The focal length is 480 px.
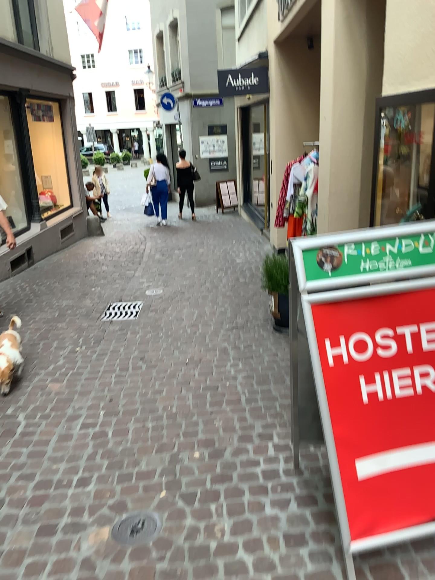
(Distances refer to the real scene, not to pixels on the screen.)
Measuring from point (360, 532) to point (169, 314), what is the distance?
3.14 meters

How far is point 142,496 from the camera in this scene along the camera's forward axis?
2.18m

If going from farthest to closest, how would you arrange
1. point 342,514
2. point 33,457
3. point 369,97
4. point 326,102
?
point 326,102
point 369,97
point 33,457
point 342,514

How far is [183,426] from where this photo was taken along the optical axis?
271 cm

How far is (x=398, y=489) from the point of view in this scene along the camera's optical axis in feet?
5.74

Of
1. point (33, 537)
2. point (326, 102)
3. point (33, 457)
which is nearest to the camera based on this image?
point (33, 537)

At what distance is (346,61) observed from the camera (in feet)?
11.3

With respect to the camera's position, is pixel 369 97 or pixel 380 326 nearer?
pixel 380 326

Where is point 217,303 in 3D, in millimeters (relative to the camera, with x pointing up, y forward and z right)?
(-203, 4895, 10)

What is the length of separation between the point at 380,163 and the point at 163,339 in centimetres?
224

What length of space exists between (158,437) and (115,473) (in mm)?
342

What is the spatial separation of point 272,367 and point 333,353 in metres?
1.69

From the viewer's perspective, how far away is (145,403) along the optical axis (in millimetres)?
2998

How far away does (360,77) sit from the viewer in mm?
3381

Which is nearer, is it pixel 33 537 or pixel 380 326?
pixel 380 326

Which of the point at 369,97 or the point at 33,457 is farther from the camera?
the point at 369,97

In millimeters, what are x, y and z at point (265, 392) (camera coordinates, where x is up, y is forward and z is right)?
(-685, 3043, 307)

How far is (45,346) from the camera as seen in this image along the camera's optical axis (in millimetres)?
3982

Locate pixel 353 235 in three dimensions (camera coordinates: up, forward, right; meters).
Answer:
(0.17, 1.74, 0.49)

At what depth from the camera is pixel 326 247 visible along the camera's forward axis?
173cm

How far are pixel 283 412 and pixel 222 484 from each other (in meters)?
0.72

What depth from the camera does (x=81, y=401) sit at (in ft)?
10.1

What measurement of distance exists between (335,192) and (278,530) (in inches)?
100
